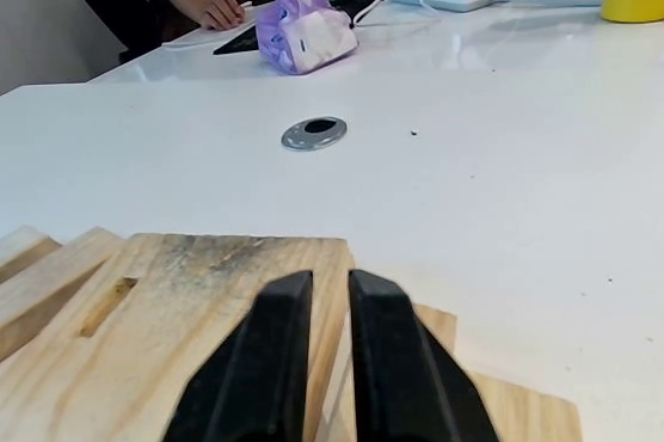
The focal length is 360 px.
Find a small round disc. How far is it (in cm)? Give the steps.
Location: (317, 133)
Endpoints: (282, 138), (346, 129)
Apparent size = √((346 − 282)² + (138 − 129)²) = 65 px
True size ≈ 5.7 cm
Depth = focal length × true size / apparent size = 360 × 5.7 / 65 = 31.6 cm
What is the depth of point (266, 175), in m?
0.28
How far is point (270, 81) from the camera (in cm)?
44.9
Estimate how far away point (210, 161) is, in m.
0.32
